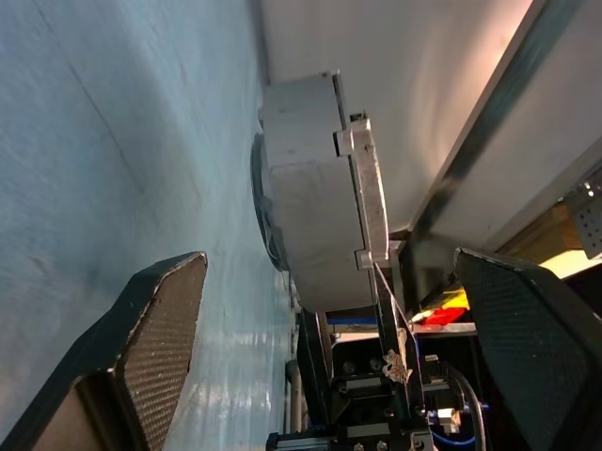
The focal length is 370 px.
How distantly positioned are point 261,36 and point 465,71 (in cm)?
34.5

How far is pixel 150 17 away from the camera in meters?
0.17

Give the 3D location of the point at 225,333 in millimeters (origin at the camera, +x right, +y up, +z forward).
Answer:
(-59, -81, 284)

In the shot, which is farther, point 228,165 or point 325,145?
point 228,165

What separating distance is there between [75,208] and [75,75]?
1.61 inches

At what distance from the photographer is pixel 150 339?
0.07 metres

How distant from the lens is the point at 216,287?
267 millimetres

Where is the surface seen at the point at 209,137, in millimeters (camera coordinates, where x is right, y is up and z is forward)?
(-66, 65, 264)

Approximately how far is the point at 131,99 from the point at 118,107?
0.48 inches

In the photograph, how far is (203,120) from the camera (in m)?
0.25

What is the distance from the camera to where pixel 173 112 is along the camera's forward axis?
195mm

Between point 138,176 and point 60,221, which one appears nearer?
point 60,221

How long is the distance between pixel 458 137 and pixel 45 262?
31.45 inches

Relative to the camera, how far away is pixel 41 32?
0.10 meters

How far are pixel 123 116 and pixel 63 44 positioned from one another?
3.8 centimetres

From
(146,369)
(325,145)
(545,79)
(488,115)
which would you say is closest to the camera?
(146,369)

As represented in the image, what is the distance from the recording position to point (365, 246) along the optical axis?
0.10 metres

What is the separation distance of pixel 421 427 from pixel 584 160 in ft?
1.90

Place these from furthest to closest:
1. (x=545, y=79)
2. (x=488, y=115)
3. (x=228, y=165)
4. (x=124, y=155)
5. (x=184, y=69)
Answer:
(x=488, y=115) > (x=545, y=79) > (x=228, y=165) > (x=184, y=69) > (x=124, y=155)

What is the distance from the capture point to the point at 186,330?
0.09m

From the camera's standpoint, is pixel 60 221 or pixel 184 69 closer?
pixel 60 221

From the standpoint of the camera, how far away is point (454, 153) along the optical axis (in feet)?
2.62

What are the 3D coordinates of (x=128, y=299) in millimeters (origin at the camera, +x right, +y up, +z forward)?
(-33, -14, 71)
